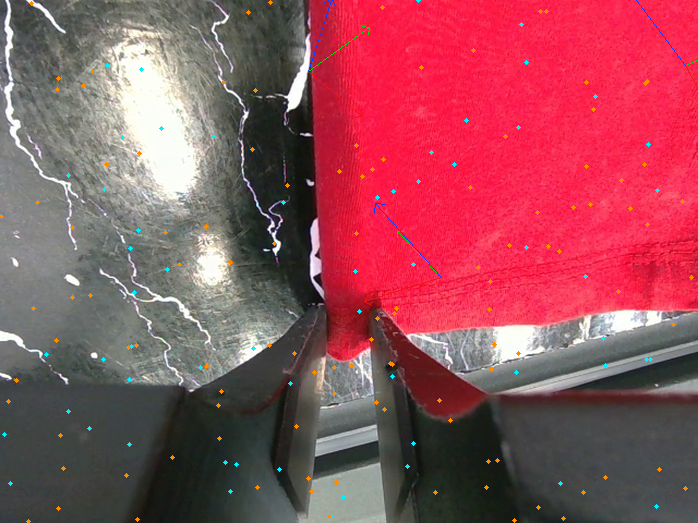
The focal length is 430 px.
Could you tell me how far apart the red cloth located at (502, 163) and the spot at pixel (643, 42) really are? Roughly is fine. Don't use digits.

Five centimetres

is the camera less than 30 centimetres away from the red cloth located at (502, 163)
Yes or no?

Yes

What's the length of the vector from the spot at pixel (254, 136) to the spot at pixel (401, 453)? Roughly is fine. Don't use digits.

Nine centimetres

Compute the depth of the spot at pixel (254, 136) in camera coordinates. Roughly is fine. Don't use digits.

Twelve centimetres

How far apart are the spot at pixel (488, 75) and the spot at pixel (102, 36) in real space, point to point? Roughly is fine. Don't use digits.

Ten centimetres

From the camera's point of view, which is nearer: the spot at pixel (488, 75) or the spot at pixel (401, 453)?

The spot at pixel (401, 453)

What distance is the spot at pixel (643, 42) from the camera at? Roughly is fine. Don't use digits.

Twelve centimetres

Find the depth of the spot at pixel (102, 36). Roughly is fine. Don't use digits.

Ten centimetres

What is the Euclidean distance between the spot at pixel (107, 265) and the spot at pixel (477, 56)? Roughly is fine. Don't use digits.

Twelve centimetres

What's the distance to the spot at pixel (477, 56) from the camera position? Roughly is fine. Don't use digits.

Eleven centimetres

